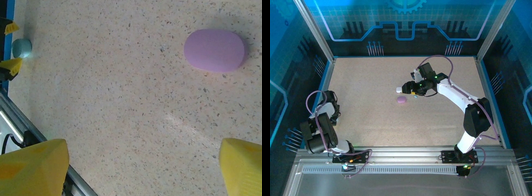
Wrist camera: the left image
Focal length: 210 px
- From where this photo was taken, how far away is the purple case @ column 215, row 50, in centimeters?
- That's 20.0 cm.
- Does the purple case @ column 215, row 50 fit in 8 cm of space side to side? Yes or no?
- yes
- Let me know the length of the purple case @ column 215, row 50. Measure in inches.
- Best guess, 2.3 in.
